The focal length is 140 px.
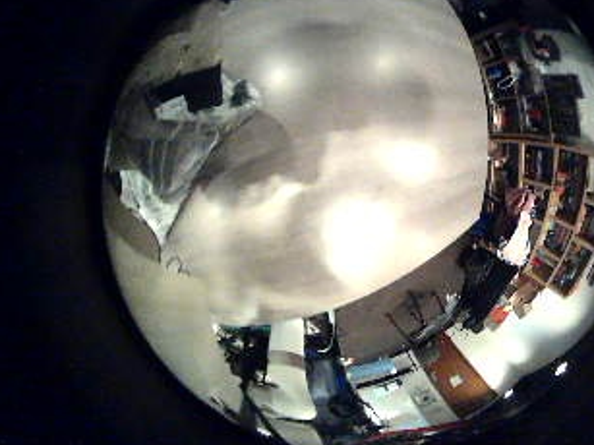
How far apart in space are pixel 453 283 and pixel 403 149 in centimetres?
256.0

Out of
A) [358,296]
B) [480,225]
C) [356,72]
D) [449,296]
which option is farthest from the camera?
[449,296]

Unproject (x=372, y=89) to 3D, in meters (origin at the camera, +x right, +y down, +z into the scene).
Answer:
(0.073, -0.156, 0.109)

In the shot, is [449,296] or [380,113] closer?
[380,113]

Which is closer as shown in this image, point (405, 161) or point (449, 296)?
point (405, 161)

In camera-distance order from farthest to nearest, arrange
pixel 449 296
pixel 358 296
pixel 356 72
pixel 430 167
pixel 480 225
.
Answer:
pixel 449 296 > pixel 480 225 > pixel 358 296 > pixel 430 167 > pixel 356 72

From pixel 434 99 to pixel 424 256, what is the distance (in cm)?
27.5

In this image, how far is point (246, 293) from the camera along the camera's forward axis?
0.921 feet

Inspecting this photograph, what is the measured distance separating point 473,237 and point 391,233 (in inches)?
79.36

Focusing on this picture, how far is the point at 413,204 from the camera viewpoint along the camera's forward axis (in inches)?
6.32

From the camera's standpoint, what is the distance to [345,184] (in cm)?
16.6

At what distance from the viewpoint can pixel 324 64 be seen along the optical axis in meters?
0.11

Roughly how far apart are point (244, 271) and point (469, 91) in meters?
0.50

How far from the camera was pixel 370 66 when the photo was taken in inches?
3.75

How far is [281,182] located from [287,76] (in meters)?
0.13

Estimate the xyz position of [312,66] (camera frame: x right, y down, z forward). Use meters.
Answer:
(-0.004, -0.174, 0.113)

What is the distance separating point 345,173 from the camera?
16.0cm

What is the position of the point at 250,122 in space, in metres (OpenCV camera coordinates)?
(-0.065, -0.110, 0.155)

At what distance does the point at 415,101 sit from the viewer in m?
0.10

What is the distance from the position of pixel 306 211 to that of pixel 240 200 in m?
0.09

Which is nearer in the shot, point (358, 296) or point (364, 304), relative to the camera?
point (358, 296)

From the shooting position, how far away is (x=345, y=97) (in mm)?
122

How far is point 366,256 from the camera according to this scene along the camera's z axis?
0.684 feet
